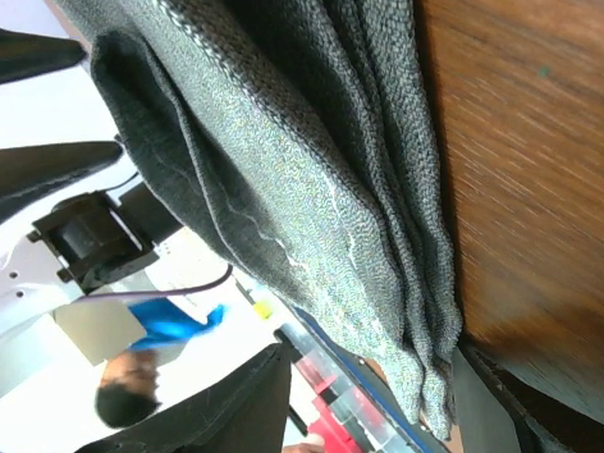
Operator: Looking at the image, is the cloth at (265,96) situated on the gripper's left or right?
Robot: left
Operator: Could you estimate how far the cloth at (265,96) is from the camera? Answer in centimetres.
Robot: 8.9 centimetres
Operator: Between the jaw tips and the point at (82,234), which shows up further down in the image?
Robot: the jaw tips
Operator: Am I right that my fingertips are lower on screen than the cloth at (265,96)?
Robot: yes
